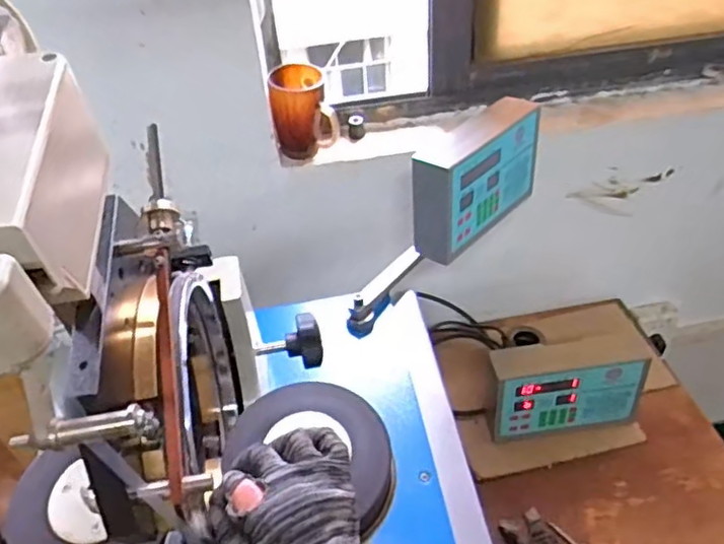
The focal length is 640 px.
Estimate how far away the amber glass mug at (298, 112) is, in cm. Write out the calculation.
Opposite edges: (287, 63), (312, 158)
Real span ≈ 14.5 cm
Apparent span = √((312 − 287)² + (158 − 63)²) = 98 px
Depth = focal length × real span ÷ apparent span = 640 × 14.5 ÷ 98 = 94.7 cm
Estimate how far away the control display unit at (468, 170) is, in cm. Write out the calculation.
Opposite edges: (413, 226), (540, 118)
Real span ≈ 23.3 cm
Apparent span = √((540 − 413)² + (226 − 118)²) = 167 px
Depth = focal length × real span ÷ apparent span = 640 × 23.3 ÷ 167 = 89.3 cm
